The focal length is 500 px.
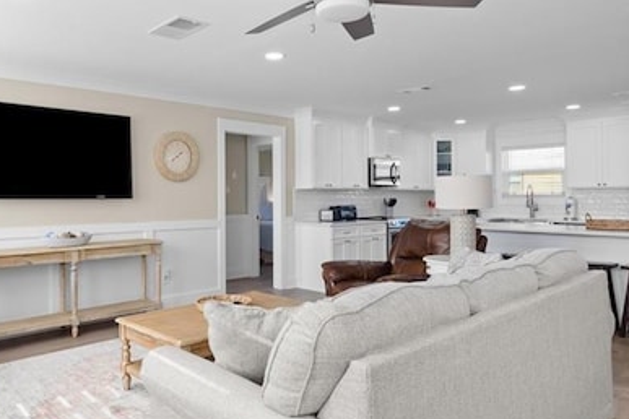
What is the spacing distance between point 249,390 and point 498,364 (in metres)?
0.88

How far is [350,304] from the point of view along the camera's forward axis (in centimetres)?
154

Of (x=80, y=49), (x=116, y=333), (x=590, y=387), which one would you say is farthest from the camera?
(x=116, y=333)

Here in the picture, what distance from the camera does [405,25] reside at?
11.4 ft

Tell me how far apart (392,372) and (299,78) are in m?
3.95

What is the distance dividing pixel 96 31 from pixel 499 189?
707 centimetres

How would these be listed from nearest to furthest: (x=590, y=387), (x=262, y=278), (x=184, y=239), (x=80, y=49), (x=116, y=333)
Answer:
(x=590, y=387), (x=80, y=49), (x=116, y=333), (x=184, y=239), (x=262, y=278)

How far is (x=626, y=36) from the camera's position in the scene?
393 cm

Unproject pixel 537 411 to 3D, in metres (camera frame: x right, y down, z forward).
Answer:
(0.84, 0.78, 2.14)

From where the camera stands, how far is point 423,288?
179cm

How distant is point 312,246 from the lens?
6.82 m

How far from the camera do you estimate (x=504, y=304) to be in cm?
210

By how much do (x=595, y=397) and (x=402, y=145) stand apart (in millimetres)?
5961

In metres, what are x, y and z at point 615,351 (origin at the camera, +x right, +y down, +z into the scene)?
(2.30, 1.10, 4.38)

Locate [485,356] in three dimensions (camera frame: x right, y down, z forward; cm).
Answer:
(55, 49, 181)

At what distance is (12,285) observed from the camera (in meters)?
4.18

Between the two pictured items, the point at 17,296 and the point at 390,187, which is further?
the point at 390,187

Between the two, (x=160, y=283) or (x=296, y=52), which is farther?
(x=160, y=283)

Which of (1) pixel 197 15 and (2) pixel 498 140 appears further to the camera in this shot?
(2) pixel 498 140

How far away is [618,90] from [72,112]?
18.8 feet

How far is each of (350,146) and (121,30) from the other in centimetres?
450

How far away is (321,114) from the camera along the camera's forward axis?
6884 mm

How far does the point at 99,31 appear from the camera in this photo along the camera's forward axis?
3275 mm
